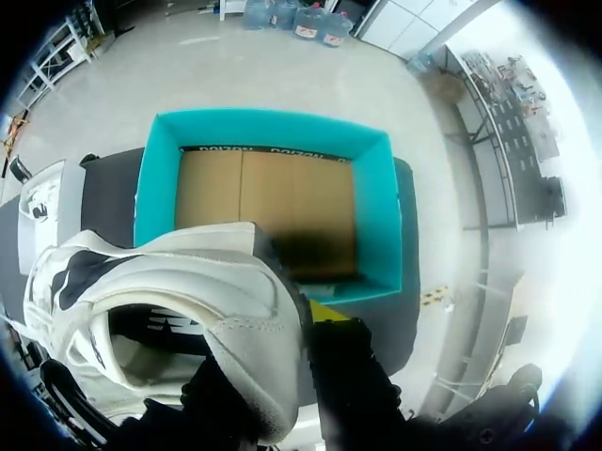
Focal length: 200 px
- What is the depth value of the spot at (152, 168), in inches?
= 9.5
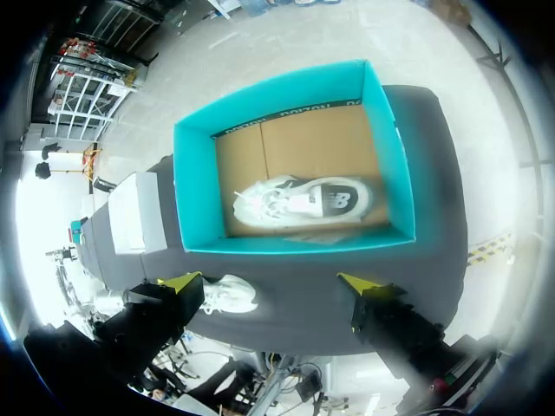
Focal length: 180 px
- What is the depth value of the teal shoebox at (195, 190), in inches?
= 15.3
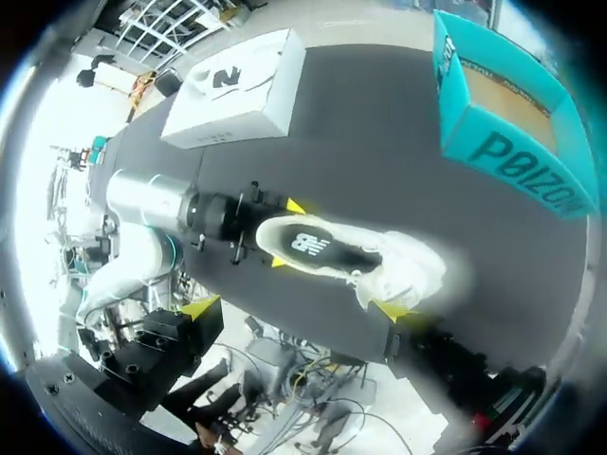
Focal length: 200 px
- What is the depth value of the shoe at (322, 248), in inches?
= 12.3
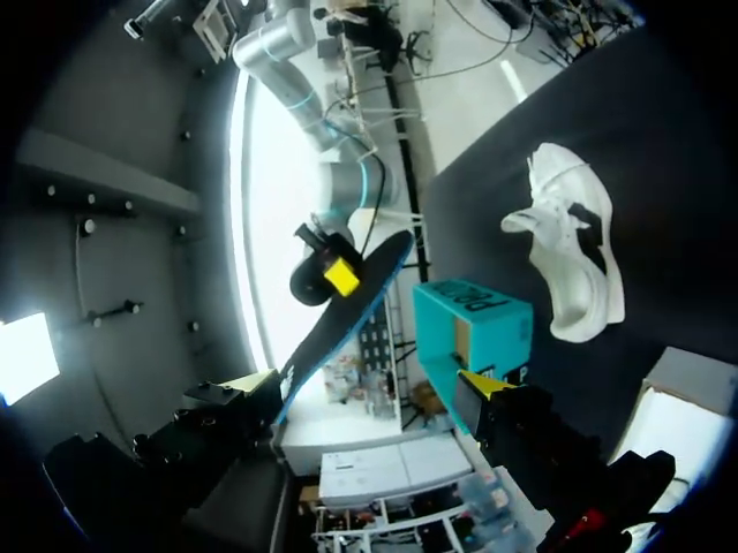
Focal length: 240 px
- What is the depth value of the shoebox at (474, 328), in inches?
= 15.7
